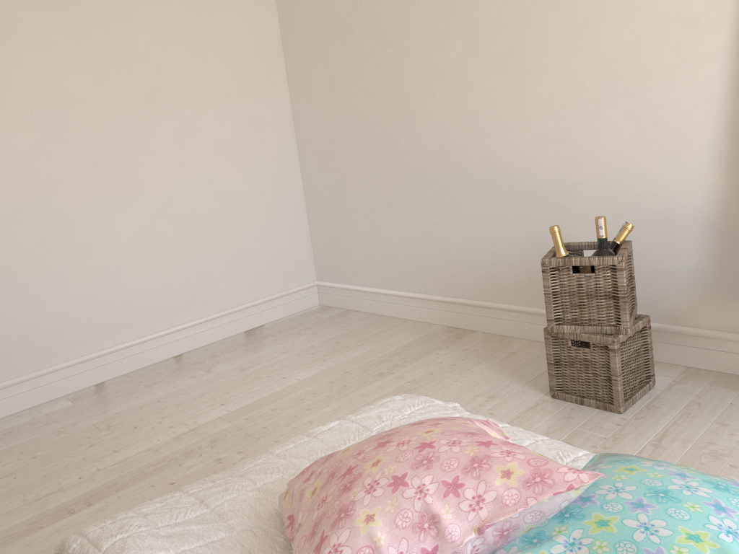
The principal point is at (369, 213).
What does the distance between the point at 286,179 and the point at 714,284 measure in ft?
8.09

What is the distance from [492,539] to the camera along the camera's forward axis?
67 cm

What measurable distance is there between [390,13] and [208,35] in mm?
1080

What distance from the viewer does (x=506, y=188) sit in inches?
116

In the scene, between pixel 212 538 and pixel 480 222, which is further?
pixel 480 222

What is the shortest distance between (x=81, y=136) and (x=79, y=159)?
0.36 feet

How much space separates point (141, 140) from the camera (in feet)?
11.0

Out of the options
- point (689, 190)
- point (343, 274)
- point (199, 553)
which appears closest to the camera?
point (199, 553)

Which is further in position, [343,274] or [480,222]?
[343,274]

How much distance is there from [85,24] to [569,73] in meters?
2.32

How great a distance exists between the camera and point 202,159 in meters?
3.59

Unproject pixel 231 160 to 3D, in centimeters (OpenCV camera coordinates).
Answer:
(-81, -31, 371)

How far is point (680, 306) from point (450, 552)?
83.2 inches

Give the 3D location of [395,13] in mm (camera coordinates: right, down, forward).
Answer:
(130, -1015, 3237)

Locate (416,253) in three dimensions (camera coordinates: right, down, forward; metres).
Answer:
(0.25, 0.22, 3.43)

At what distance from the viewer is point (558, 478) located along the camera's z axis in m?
0.67

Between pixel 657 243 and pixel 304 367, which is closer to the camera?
pixel 657 243

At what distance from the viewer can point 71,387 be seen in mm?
3094

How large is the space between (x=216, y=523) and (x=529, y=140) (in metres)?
2.24

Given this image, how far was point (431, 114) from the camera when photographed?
10.4 ft

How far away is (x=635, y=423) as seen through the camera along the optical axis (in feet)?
6.85

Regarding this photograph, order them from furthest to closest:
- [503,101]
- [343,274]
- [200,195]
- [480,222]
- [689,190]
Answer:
[343,274] → [200,195] → [480,222] → [503,101] → [689,190]

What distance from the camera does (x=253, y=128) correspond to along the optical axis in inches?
150
